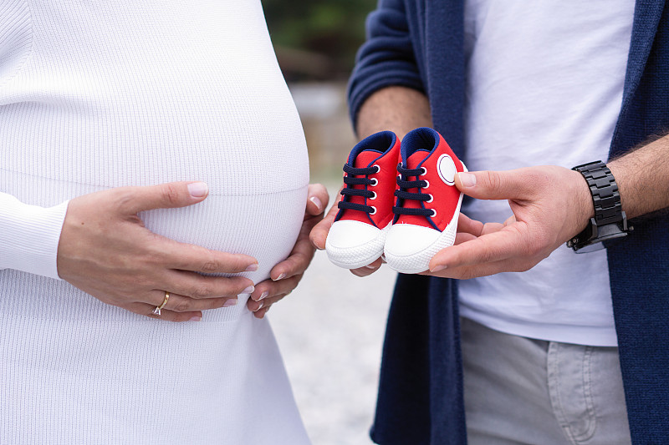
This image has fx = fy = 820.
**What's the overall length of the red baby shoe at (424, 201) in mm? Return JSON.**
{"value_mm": 118}

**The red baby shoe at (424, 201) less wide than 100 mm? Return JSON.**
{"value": true}

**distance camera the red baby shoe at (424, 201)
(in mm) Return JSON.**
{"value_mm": 672}

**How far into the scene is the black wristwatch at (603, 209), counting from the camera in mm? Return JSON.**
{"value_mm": 668}

